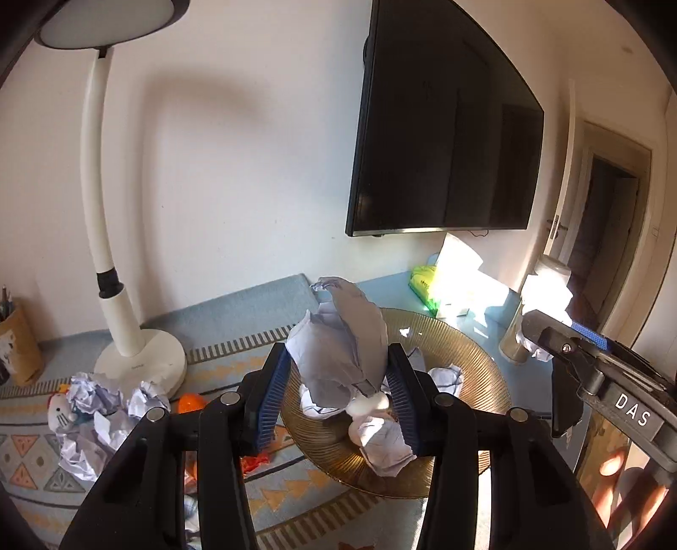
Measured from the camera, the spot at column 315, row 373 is 10.3 centimeters away.
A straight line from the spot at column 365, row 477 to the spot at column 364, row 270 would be 45.4 centimeters long.
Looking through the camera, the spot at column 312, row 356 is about 10.6 centimeters away.
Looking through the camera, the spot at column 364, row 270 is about 59.5 centimeters away.
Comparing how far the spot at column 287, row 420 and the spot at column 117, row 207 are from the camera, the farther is the spot at column 117, row 207.
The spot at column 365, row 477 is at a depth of 19.5 centimeters.
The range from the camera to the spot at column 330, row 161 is 42.3 centimeters.
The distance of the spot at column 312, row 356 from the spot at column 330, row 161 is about 40.0 centimeters.
